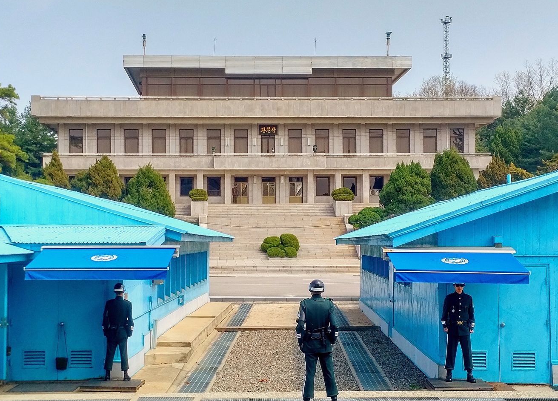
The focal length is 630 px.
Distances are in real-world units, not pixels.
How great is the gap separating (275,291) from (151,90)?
3835 centimetres

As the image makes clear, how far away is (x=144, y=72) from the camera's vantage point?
62191 millimetres

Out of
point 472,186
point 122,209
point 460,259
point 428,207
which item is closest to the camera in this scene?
point 460,259

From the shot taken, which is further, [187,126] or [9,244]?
[187,126]

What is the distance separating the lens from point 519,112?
78758 millimetres

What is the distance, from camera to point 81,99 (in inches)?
2248

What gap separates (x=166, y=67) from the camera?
61318mm

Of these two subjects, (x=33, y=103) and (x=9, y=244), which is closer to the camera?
(x=9, y=244)

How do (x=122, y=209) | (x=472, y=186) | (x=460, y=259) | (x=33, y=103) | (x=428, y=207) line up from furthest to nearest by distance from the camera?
(x=33, y=103) → (x=472, y=186) → (x=428, y=207) → (x=122, y=209) → (x=460, y=259)

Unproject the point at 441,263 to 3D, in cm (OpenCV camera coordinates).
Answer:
(280, 108, 1090)

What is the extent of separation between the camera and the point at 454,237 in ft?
38.9

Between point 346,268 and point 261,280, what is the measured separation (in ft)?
22.4

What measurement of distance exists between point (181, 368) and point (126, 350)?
2.17 meters

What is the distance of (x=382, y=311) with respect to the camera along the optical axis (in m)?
18.1

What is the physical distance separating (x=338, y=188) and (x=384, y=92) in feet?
40.6

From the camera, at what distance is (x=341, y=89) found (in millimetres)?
63171

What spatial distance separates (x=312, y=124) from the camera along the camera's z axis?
60.3 m

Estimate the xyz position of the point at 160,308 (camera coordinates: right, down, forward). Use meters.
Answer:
(-2.87, 2.62, 15.20)

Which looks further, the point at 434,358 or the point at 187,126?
the point at 187,126

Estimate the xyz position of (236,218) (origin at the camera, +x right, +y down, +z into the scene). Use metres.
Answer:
(-3.53, 1.48, 51.90)

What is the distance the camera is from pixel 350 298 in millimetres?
26593

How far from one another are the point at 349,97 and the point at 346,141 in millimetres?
4462

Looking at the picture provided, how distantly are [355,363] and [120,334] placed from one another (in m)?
5.69
